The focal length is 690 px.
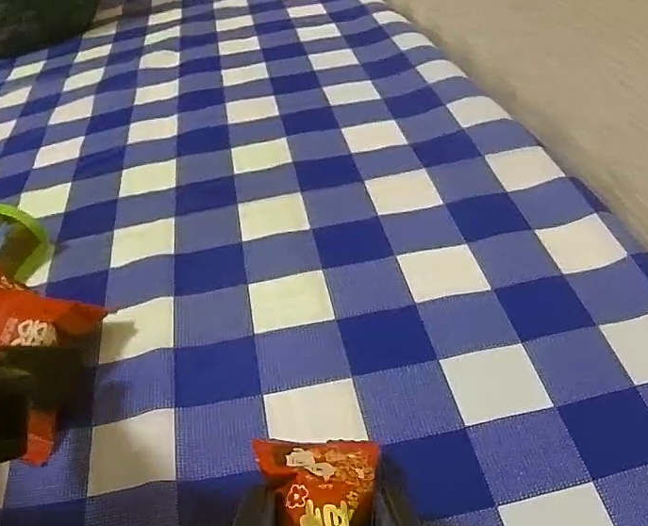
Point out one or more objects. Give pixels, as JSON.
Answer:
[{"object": "red packet", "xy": [24, 333]}]

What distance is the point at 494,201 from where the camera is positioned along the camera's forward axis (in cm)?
28.4

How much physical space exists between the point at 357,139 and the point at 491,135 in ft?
0.212

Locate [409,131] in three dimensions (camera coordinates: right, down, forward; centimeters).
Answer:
(4.2, -6.5, 34.1)

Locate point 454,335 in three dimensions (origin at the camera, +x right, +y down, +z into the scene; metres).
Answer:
(0.042, 0.023, 0.226)

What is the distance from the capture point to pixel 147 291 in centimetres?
26.2

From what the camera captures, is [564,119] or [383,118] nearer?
[564,119]

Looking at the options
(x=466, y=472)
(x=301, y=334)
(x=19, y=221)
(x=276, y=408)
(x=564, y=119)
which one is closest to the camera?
(x=466, y=472)

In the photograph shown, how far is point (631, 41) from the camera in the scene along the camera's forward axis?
0.782ft

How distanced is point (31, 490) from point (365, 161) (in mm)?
204

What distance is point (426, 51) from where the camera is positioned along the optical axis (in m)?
0.417

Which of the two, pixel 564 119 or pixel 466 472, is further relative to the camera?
pixel 564 119

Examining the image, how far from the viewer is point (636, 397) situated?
19.5cm

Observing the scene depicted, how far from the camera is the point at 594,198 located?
0.911 ft

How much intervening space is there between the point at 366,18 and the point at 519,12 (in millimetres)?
184

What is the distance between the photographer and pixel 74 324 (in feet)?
0.729

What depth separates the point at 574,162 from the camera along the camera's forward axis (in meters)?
0.304

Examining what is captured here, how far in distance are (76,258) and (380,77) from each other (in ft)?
0.677
